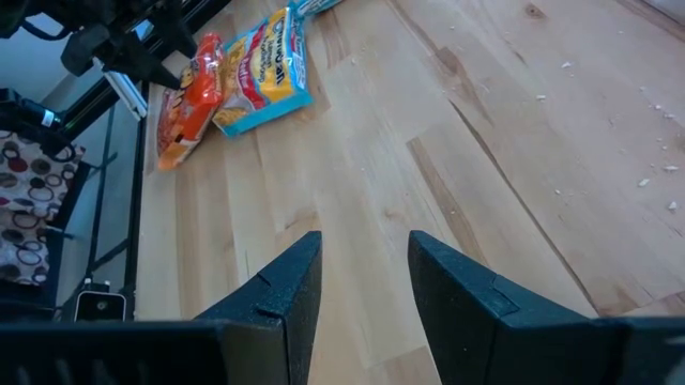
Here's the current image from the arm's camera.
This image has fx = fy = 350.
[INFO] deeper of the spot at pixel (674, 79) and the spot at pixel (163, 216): The spot at pixel (163, 216)
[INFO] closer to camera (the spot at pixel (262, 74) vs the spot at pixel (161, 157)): The spot at pixel (262, 74)
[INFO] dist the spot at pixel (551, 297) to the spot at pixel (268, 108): 11.0 inches
